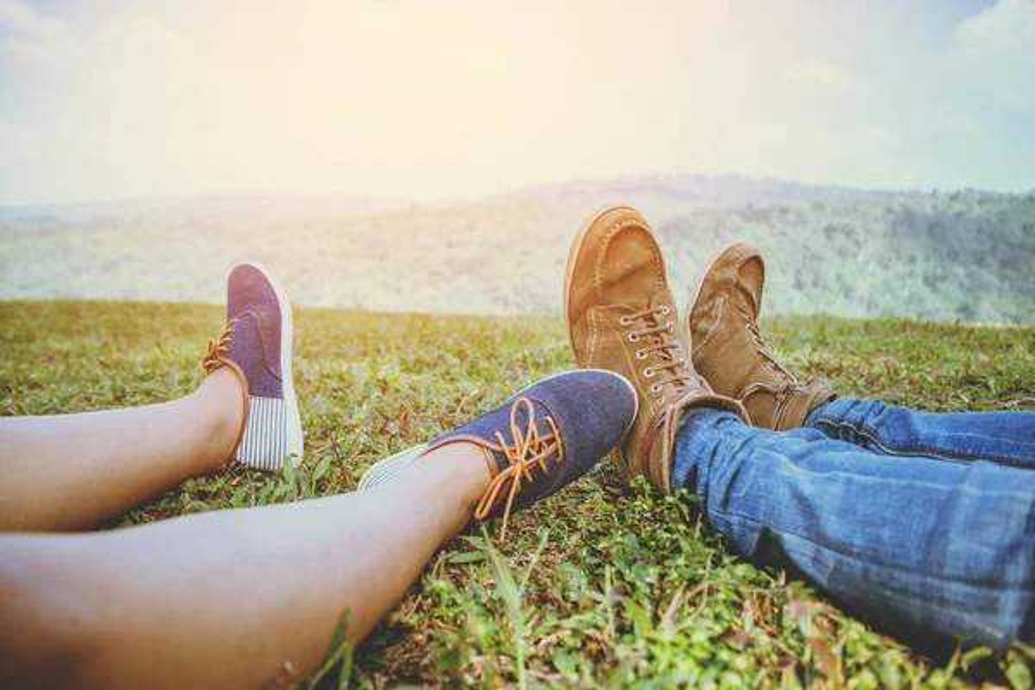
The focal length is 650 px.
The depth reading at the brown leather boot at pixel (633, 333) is 63.7 centimetres.
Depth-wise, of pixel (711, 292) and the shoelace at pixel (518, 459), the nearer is the shoelace at pixel (518, 459).
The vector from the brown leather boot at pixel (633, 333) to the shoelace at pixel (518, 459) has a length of 21.9 centimetres.
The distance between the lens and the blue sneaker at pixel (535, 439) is 50.0 centimetres.
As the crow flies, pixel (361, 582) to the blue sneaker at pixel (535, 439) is 19.0 centimetres.
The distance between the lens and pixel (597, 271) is 66.2 centimetres.
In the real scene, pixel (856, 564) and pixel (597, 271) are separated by 37.7 centimetres, point to point.
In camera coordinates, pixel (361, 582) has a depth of 34.6 centimetres.
